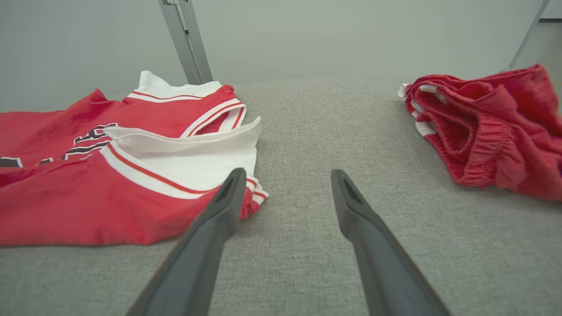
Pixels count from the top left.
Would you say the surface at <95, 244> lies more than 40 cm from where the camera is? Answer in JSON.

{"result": false}

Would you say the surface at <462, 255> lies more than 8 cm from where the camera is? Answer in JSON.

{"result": true}

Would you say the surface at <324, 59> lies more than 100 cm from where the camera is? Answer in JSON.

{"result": false}

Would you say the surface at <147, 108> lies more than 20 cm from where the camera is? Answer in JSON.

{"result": true}

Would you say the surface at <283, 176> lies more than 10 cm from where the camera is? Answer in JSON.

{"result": true}

